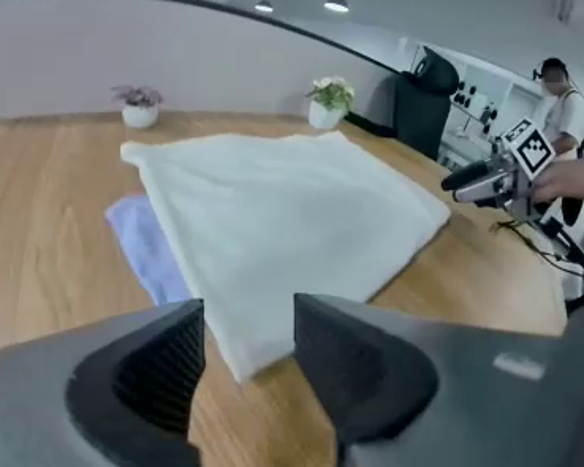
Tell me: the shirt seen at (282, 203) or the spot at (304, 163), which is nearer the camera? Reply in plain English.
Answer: The closer one is the shirt seen at (282, 203).
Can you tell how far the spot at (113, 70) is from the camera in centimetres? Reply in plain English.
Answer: Approximately 28.6 cm.
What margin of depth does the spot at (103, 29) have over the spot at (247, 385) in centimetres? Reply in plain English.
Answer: Depth difference is 9.3 cm.
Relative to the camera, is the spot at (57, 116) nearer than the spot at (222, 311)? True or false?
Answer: False
